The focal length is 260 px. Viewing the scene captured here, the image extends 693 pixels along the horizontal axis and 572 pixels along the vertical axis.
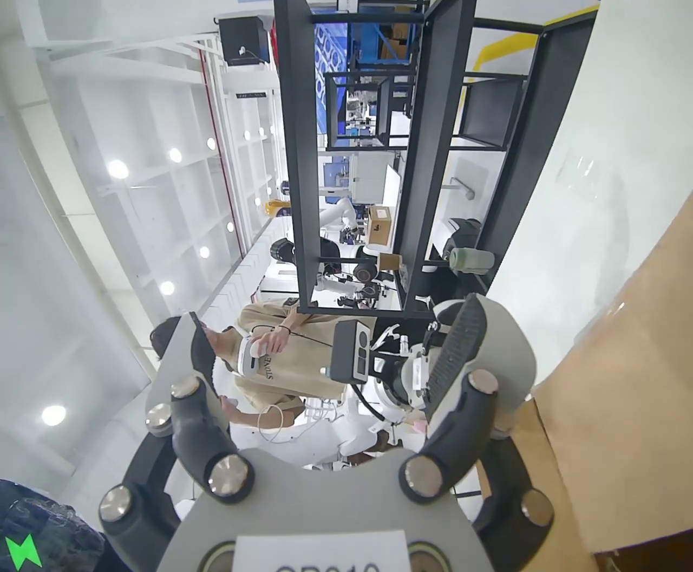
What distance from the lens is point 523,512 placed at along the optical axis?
0.060m

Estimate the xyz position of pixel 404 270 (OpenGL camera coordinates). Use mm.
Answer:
(193, 35, -835)

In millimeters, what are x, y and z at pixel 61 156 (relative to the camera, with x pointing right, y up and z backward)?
(-3031, 1358, -2558)

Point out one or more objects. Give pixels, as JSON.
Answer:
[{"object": "dark packet", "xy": [38, 531]}]

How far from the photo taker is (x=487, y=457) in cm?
7.6

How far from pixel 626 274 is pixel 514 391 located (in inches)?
14.46

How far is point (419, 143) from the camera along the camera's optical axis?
2.245 ft

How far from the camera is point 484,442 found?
0.207 ft

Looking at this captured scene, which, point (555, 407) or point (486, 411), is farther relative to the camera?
point (555, 407)

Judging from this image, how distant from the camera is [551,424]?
0.200 metres

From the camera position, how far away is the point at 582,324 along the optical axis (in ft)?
1.177

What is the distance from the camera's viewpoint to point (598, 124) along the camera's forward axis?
0.325m

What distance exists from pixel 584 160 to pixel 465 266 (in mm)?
575

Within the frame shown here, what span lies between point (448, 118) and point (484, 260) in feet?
1.817

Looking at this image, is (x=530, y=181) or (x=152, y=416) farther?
(x=530, y=181)

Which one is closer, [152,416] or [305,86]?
[152,416]

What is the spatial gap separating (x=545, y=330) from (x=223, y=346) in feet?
3.283

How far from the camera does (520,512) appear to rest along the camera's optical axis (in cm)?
6.0
